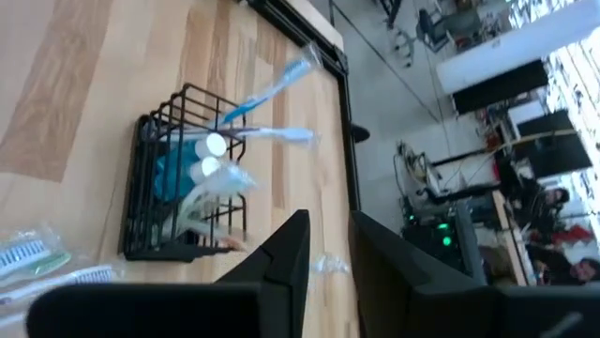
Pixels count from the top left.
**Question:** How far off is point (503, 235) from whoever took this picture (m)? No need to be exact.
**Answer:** 2.62 m

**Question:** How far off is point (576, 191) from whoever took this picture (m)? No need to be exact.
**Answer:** 2.97 m

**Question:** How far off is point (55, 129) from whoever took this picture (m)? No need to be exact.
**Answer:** 0.28 m

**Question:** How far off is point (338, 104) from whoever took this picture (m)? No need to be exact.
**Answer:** 0.74 m

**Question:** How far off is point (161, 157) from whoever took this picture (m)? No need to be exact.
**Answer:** 0.32 m

